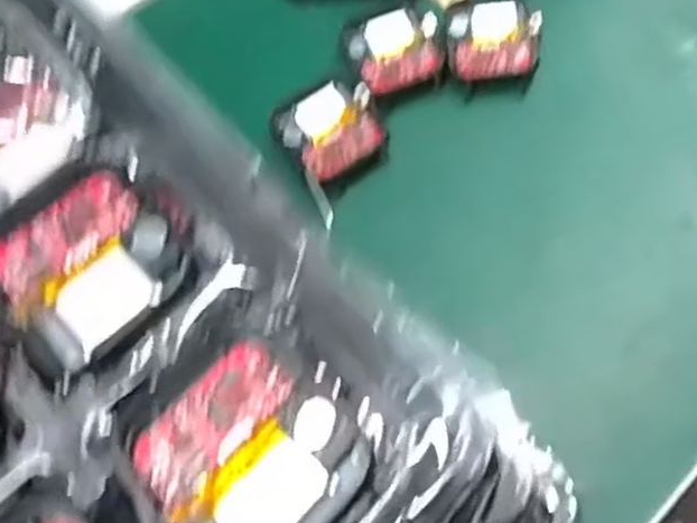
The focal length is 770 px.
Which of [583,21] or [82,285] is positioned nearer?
[82,285]

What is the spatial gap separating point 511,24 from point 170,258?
0.677ft

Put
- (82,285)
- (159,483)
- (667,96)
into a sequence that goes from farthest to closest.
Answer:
1. (667,96)
2. (82,285)
3. (159,483)

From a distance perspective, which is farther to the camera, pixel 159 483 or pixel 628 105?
pixel 628 105

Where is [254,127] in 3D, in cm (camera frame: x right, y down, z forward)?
(-3.6, -5.4, 30.7)

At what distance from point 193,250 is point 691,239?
7.59 inches

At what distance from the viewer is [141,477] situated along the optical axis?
149 mm

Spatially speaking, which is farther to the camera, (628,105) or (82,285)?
(628,105)

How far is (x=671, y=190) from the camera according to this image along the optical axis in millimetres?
284

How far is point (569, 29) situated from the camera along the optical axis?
316 mm

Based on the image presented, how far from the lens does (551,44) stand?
0.314 m

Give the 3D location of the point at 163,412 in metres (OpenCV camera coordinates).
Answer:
(-0.035, 0.029, 0.155)

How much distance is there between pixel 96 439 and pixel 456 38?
225 millimetres

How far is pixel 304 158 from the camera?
0.999 feet

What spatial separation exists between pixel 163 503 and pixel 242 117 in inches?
7.49

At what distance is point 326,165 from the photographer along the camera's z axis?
0.299 metres

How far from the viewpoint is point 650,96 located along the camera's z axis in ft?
0.975

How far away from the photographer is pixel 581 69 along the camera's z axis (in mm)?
308

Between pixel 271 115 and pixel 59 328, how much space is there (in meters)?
0.162

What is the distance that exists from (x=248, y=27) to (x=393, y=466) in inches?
9.44

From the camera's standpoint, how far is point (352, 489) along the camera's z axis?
146 millimetres

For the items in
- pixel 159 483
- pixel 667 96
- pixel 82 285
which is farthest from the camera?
pixel 667 96

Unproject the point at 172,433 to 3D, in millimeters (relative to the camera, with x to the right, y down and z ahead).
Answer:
(-33, 32, 153)
